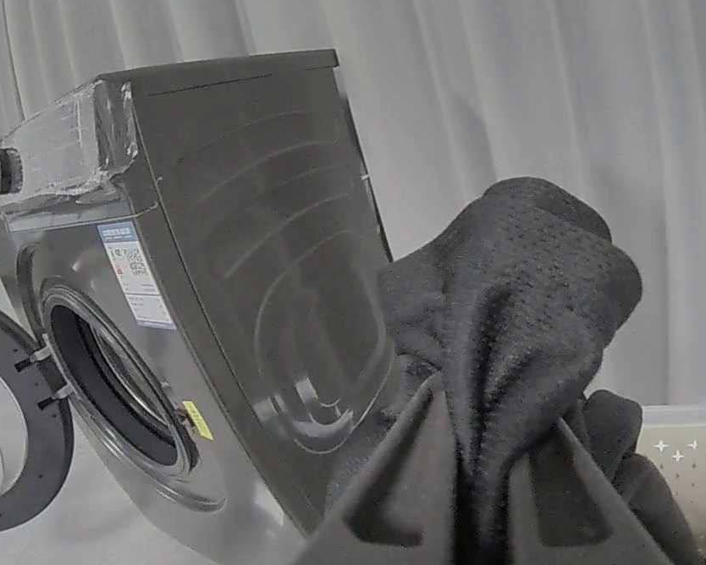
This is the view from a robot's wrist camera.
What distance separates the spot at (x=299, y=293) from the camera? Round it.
0.59 m.
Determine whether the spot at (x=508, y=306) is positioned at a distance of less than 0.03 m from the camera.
No.
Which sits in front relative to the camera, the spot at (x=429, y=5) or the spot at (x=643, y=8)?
The spot at (x=643, y=8).
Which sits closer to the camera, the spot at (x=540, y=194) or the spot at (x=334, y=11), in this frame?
The spot at (x=540, y=194).
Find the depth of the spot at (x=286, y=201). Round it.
0.57 m.
